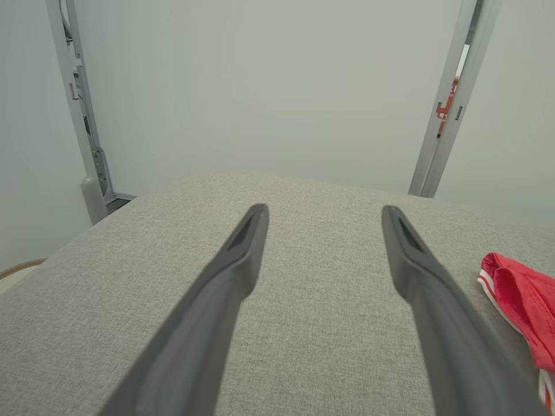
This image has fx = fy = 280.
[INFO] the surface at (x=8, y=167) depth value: 21 in
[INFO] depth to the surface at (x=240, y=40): 27 in
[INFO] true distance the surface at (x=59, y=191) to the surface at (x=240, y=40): 21 in
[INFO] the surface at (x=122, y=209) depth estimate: 17 in
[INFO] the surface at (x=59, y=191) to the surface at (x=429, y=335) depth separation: 23 in
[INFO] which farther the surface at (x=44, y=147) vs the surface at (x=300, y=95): the surface at (x=300, y=95)
